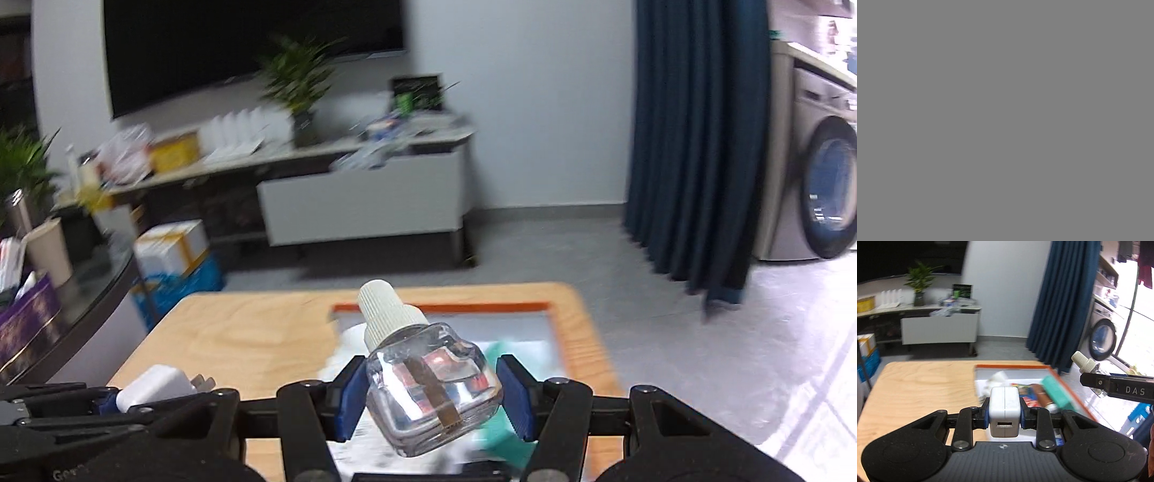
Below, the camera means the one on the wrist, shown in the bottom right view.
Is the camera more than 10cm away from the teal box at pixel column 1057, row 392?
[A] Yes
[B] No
A
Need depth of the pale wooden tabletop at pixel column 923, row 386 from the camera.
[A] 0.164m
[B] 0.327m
B
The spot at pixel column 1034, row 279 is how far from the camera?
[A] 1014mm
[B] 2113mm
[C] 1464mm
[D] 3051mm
C
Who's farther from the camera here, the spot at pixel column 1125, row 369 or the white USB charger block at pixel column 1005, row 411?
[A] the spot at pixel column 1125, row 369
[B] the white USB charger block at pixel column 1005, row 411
A
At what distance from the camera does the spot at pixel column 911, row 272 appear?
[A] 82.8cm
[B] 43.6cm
A
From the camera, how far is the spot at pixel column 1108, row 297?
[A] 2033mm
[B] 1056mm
A
